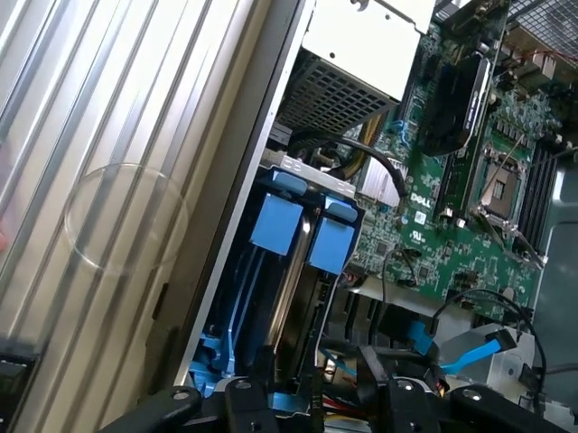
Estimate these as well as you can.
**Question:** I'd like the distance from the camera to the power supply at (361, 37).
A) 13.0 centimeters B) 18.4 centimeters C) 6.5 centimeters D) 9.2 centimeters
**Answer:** B) 18.4 centimeters

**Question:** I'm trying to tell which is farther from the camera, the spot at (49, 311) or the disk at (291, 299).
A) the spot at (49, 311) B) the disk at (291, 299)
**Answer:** A) the spot at (49, 311)

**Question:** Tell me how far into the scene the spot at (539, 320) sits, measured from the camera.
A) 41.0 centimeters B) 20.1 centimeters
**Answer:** A) 41.0 centimeters

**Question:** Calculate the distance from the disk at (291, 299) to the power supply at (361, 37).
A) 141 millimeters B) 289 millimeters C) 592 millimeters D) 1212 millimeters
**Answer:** A) 141 millimeters

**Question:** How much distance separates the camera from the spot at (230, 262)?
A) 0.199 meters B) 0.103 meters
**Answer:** A) 0.199 meters

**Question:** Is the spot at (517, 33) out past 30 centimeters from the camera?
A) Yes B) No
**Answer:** A) Yes

